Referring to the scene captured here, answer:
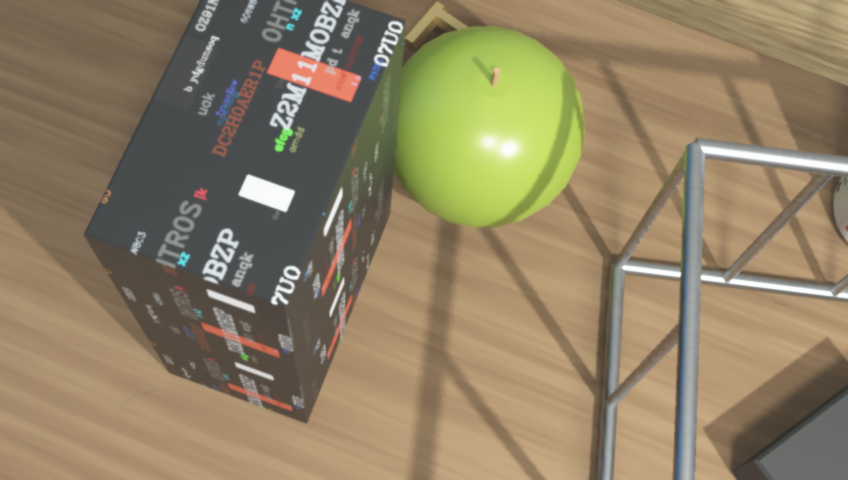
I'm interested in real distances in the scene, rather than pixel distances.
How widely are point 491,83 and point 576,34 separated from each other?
4.47 inches

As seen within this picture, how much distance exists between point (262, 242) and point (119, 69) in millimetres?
228

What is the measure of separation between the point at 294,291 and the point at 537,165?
0.495 feet

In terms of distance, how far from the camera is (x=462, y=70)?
0.44m

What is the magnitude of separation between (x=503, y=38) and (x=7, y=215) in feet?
0.72

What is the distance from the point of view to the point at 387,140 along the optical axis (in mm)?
405

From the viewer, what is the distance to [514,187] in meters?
0.45

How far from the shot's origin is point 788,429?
47.1 centimetres

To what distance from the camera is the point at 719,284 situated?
19.32 inches

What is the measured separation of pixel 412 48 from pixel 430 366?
0.15 metres

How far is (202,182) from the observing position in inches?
12.86

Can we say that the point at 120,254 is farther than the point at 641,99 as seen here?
No

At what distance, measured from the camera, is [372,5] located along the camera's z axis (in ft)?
1.75

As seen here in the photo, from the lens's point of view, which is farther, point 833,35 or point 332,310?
point 833,35

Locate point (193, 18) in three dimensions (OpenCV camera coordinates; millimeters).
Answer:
(-68, -66, 345)

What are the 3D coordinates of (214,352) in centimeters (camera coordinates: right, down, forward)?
(-7.2, 3.9, 40.2)

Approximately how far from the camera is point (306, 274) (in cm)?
33.2

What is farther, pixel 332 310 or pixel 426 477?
pixel 426 477

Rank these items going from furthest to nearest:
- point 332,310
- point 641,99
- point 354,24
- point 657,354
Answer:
point 641,99 > point 332,310 > point 657,354 > point 354,24

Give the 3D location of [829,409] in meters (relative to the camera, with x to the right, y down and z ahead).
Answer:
(0.157, 0.065, 0.449)

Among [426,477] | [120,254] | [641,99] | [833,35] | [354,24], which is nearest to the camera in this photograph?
[120,254]

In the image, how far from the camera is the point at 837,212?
1.650 ft

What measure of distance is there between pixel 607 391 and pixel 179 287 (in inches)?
8.00
